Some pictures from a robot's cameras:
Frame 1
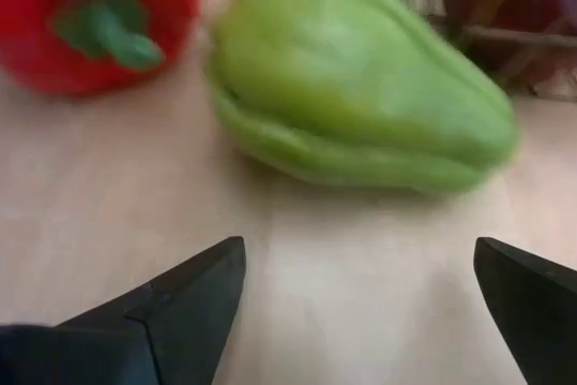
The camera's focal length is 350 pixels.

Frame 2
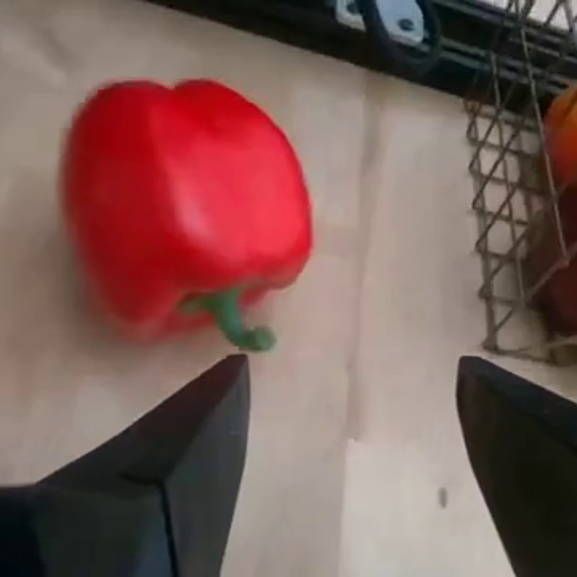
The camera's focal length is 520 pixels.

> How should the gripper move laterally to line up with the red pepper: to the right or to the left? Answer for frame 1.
Left
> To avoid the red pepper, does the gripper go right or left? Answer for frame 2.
Right
